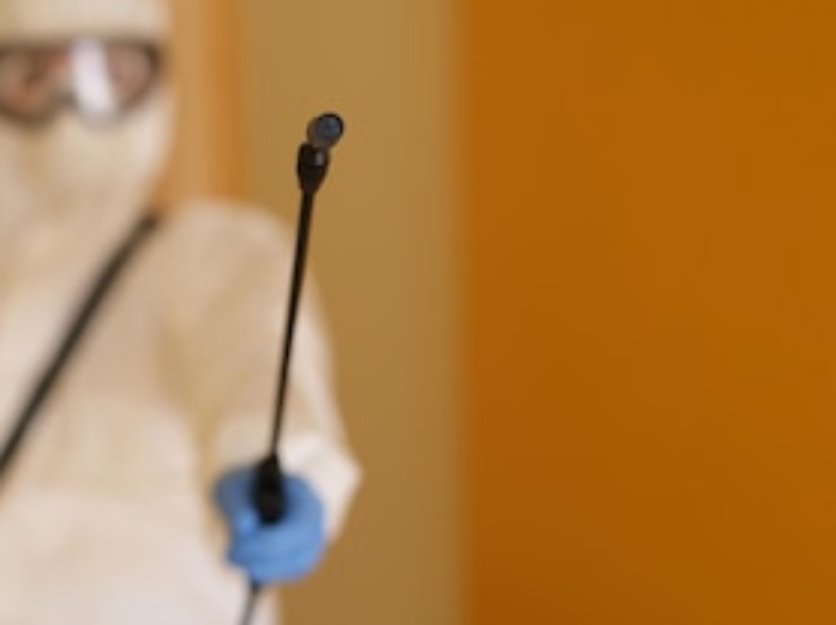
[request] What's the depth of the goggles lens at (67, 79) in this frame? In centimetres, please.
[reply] 293.8cm
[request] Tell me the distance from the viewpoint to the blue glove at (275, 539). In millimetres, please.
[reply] 2402mm
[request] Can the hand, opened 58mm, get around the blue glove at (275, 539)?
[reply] Nope
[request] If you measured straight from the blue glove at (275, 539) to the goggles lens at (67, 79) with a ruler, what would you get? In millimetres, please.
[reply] 698mm
